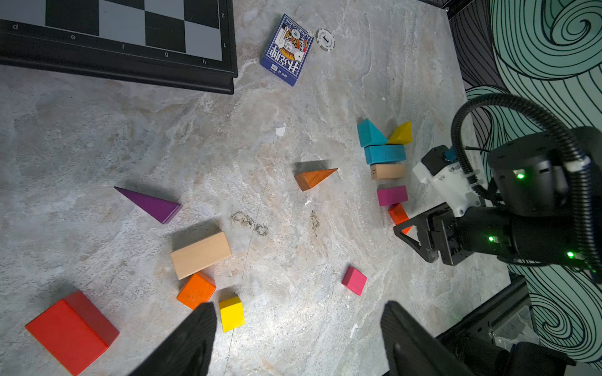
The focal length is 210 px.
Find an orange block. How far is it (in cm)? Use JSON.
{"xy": [197, 291], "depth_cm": 22.8}
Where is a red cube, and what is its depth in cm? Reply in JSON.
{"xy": [72, 329], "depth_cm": 18.5}
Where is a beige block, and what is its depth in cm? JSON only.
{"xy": [197, 256], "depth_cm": 23.2}
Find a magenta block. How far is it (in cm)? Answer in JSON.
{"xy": [164, 209], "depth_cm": 22.6}
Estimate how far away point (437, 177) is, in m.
0.308
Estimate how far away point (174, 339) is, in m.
0.071
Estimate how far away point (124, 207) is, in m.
0.235
